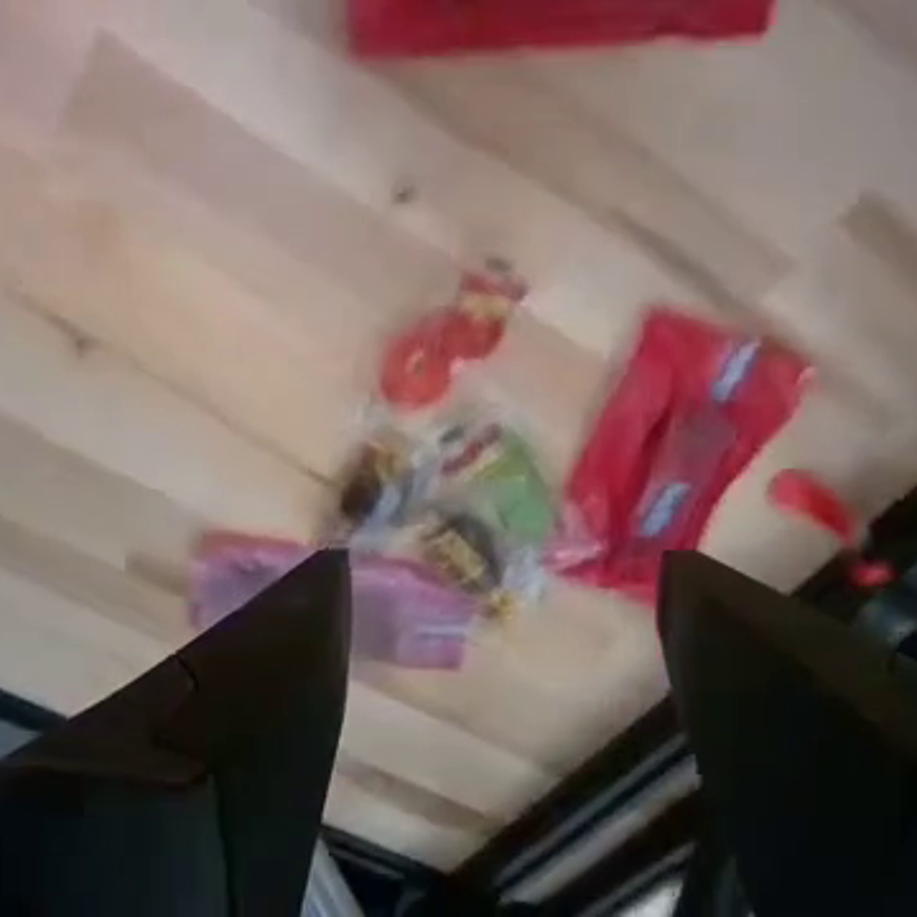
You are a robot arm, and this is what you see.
To stop the pink packet at (413, 612) from being pushed sideways into the red packet at (701, 403), which side of the pink packet at (413, 612) should a stopper go on, right or left, as the camera sees it? right
Splitting the image with a vertical line between the pink packet at (413, 612) and the red packet at (701, 403), is the pink packet at (413, 612) in the right or left part? left
In OpenGL-style texture coordinates with v = 0 at the bottom of the image, which has the greater v, the red packet at (701, 403) or the pink packet at (413, 612)? the red packet
